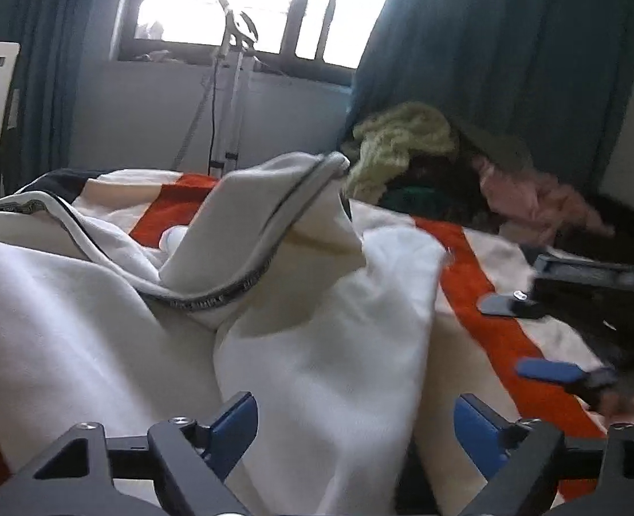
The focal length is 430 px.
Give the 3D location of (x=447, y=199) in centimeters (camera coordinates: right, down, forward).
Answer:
(43.8, -20.5, 140.7)

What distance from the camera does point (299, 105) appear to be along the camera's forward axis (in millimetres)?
1751

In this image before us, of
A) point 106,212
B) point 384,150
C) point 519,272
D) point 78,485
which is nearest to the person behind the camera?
point 78,485

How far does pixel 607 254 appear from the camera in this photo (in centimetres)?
122.5

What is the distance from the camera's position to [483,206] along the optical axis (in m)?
1.437

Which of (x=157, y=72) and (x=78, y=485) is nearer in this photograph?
(x=78, y=485)

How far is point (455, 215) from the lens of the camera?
1408 millimetres

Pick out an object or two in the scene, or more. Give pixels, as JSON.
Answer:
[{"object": "garment", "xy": [83, 311]}, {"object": "bed", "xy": [484, 323]}]

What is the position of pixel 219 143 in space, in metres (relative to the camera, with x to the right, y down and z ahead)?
(-0.405, -0.474, 1.693)

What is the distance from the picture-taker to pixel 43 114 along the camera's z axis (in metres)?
1.496

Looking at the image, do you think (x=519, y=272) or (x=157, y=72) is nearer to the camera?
(x=519, y=272)

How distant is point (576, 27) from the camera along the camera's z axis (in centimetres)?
162.8

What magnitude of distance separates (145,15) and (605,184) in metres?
2.471

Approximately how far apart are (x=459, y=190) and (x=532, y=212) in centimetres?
27.8

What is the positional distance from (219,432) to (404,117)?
1652 mm

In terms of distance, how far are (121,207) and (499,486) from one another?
1.967ft

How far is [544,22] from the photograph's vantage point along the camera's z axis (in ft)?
5.313

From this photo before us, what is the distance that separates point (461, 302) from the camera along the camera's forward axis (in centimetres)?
52.9
